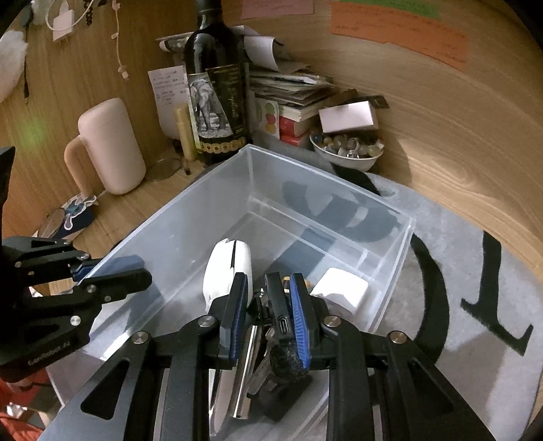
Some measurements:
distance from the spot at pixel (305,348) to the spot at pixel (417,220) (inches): 9.4
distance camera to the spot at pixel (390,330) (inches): 5.8
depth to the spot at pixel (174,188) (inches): 11.9
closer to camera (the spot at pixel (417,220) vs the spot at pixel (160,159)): spot at pixel (417,220)
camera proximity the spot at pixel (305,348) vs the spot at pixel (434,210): spot at pixel (305,348)
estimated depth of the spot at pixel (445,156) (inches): 9.5
